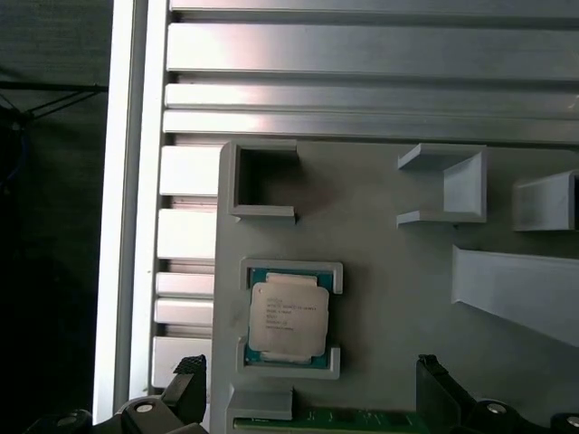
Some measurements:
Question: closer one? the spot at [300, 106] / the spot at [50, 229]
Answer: the spot at [300, 106]

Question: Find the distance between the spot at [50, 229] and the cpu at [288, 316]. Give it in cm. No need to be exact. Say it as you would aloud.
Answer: one hundred fourteen centimetres

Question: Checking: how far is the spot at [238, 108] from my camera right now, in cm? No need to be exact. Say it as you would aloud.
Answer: twenty-three centimetres

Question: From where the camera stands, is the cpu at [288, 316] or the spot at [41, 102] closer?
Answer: the cpu at [288, 316]

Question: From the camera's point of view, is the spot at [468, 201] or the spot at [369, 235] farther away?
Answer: the spot at [369, 235]

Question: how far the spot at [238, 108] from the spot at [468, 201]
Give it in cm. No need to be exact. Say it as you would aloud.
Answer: fourteen centimetres

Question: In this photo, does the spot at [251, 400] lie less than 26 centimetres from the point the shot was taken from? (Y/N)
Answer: Y

